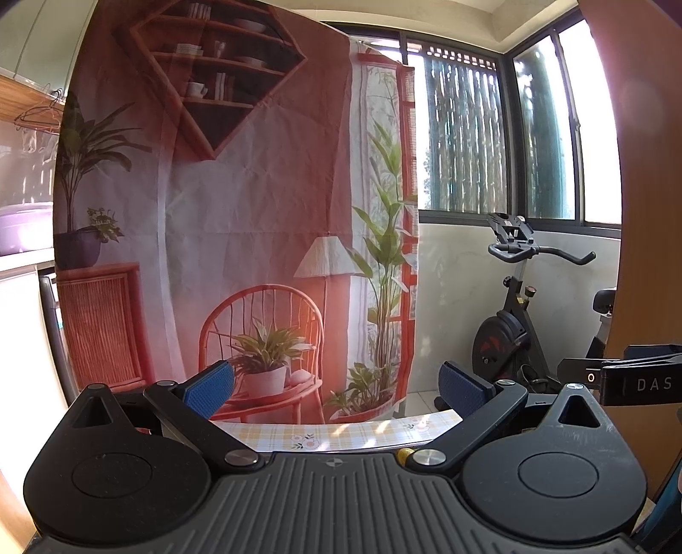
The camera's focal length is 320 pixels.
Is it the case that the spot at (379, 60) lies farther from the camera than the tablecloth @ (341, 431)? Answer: Yes.
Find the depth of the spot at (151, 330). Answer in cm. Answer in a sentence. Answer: The distance between the lens and the spot at (151, 330) is 67.1cm.
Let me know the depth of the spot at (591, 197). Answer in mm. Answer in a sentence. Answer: From where the picture was taken, the spot at (591, 197) is about 1199mm away.
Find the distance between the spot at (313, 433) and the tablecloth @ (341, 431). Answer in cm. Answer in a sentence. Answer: The straight-line distance between the spot at (313, 433) and the tablecloth @ (341, 431) is 6.7cm.
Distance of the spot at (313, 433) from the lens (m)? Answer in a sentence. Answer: Seen from the camera, the spot at (313, 433) lies at a depth of 0.703m.
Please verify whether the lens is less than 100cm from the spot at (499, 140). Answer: No.
